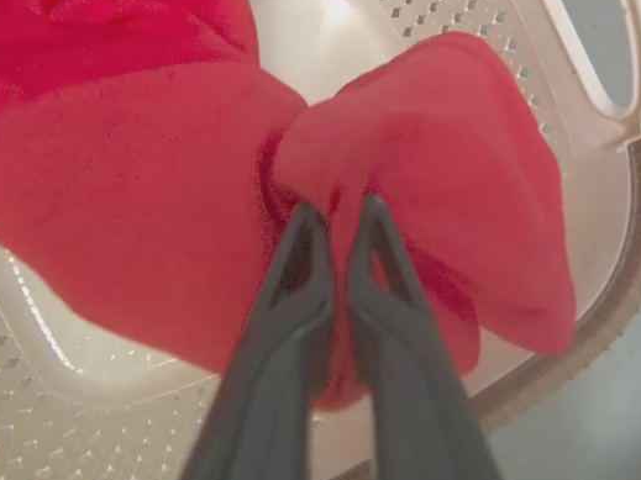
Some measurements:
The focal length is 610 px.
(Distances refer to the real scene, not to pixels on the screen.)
[request] What's the straight distance from the spot at (x=25, y=405) over to the spot at (x=562, y=124)? A rough figure will do.
[reply] About 26 cm, straight-line.
[request] how far away is the spot at (x=632, y=169) from the spot at (x=590, y=423)
A rough figure will do.
[reply] I get 21 cm.
[request] Estimate depth: the spot at (x=25, y=405). A rough figure will do.
[reply] Approximately 27 cm.
[request] So which is further, the spot at (x=632, y=169) or the spot at (x=590, y=423)?
[reply] The spot at (x=590, y=423) is farther.
[request] Tell me how far it is between the spot at (x=521, y=457) and the spot at (x=69, y=364). A rough figure will do.
[reply] They're about 26 cm apart.
[request] I need to know: is the spot at (x=562, y=124) nearer the camera than the spot at (x=69, y=364) is?
[reply] yes
[request] What's the depth of the spot at (x=600, y=22) in this frame? A rough figure will do.
[reply] Somewhere near 34 cm.
[request] What's the camera depth reading for the spot at (x=521, y=457)? A rough figure will do.
[reply] The depth is 38 cm.
